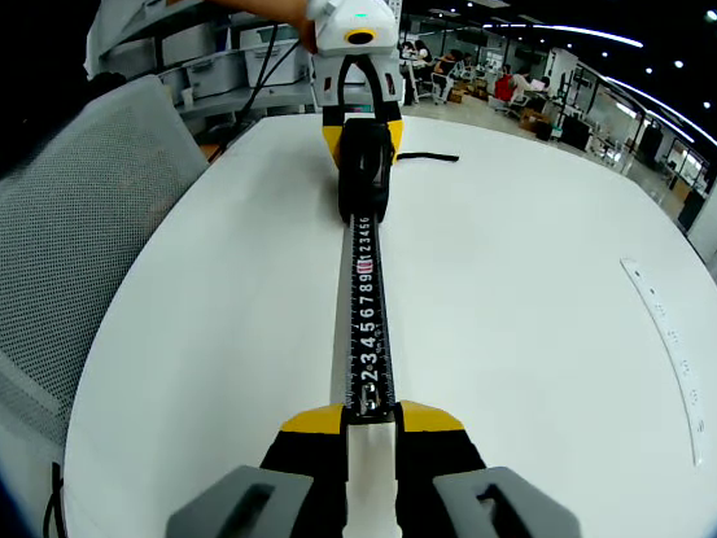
1. distance camera the spot at (401, 309)
Measure in m. Leave out the unit.
0.186
2. distance camera the spot at (547, 173)
Measure in m. Leave out the unit.
0.394
3. distance camera the spot at (428, 57)
Measure in m. Leave out the unit.
3.363
